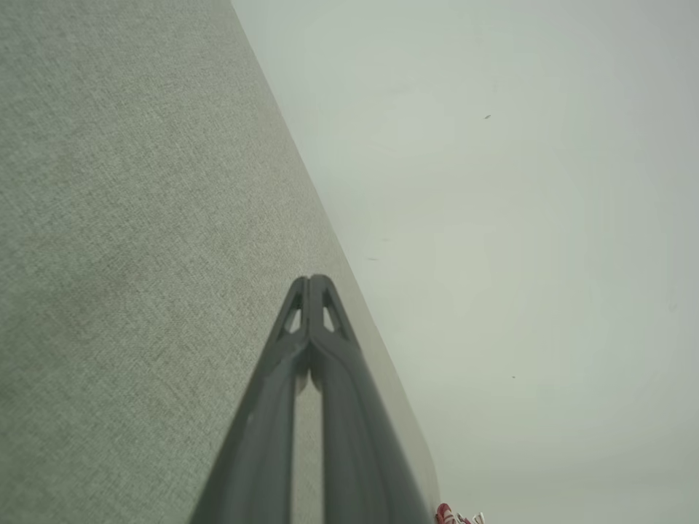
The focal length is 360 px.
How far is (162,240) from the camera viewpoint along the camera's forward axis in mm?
181

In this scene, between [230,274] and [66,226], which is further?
[230,274]

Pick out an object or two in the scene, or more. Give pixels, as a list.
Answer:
- garment [457,517]

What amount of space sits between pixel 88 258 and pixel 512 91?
22.87 inches

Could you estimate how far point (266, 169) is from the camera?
361 millimetres

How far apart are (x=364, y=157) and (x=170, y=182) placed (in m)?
0.437

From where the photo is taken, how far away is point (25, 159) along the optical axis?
12.5cm

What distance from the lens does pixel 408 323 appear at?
0.699 meters

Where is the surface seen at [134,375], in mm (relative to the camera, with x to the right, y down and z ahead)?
(-97, 52, 145)

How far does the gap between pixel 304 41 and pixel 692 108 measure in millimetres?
528

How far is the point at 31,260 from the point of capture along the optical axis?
0.388ft

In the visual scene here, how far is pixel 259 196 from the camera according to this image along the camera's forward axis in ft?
1.045

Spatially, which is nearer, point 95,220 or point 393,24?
point 95,220

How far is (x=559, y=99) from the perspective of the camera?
21.03 inches

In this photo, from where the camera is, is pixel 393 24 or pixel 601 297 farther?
pixel 601 297

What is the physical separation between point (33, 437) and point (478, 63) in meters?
0.619

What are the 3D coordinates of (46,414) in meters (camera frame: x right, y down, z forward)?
(-0.110, 0.056, 0.111)

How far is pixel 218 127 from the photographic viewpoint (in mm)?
286
